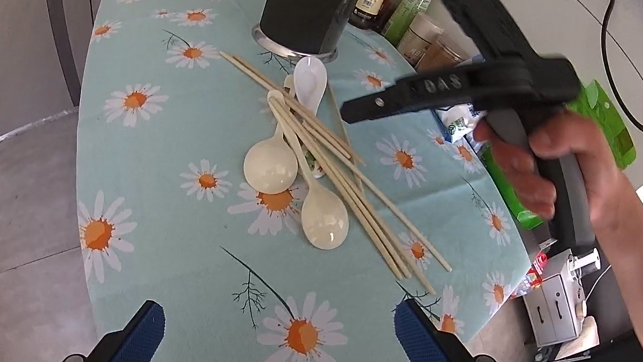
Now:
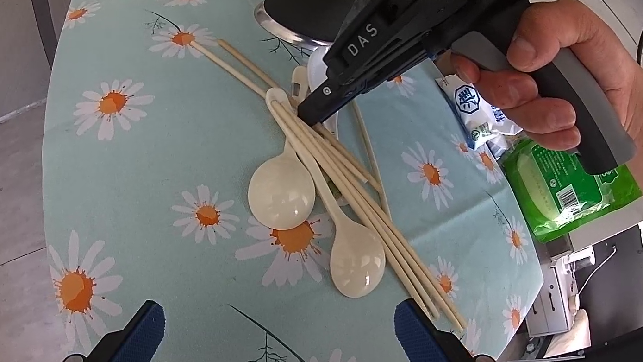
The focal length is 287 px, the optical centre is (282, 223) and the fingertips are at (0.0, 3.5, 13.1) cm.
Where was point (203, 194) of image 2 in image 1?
[205, 166]
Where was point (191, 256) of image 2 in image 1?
[192, 209]
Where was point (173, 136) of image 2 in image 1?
[184, 124]
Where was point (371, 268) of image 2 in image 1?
[335, 227]
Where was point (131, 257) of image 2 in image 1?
[145, 209]
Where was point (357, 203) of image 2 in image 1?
[330, 176]
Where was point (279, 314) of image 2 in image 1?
[261, 258]
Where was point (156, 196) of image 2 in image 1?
[168, 167]
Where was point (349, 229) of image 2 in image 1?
[320, 195]
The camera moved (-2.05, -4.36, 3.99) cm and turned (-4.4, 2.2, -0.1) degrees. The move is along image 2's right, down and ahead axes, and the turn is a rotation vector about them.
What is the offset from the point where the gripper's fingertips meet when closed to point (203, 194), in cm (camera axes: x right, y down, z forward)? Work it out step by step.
Same point in image 1: (205, 166)
Lens distortion: small
With the camera's turn undone = (205, 166) rotated by (4.4, -2.2, 0.1) degrees = (192, 142)
Disparity in y = 142 - 194 = -52 px
Pixels from centre = 142 - 223 = -81 px
Depth = (focal length · move down - pixels from centre · move ahead) / disparity = (287 · (-4.36) - (-81) · 3.99) / (-52) = (-1251.32 - (-323.19)) / (-52) = -928.13 / (-52) = 17.8 cm
Right of the camera = (x - centre x) · depth / focal length = (203 - 282) · 17.8 / 287 = -4.9 cm
Down from the camera = (y - centre y) · depth / focal length = (194 - 223) · 17.8 / 287 = -1.8 cm
Offset = (right, down, depth) - fingertips = (-4.9, -1.8, 17.8) - (0.0, 3.5, 13.1) = (-4.9, -5.3, 4.7) cm
Between the fingers? no
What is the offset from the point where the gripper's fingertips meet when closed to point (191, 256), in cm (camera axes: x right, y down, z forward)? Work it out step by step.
Same point in image 1: (192, 209)
Lens distortion: small
With the camera's turn undone = (192, 209) rotated by (4.4, -2.2, 0.1) degrees = (179, 186)
Disparity in y = 186 - 256 = -70 px
Pixels from centre = 186 - 223 = -37 px
Depth = (focal length · move down - pixels from centre · move ahead) / disparity = (287 · (-4.36) - (-37) · 3.99) / (-70) = (-1251.32 - (-147.63)) / (-70) = -1103.69 / (-70) = 15.8 cm
Right of the camera ≈ -5.2 cm
Down from the camera ≈ 1.9 cm
Offset = (right, down, depth) - fingertips = (-5.2, 1.9, 15.8) - (0.0, 3.5, 13.1) = (-5.2, -1.6, 2.7) cm
Between the fingers? no
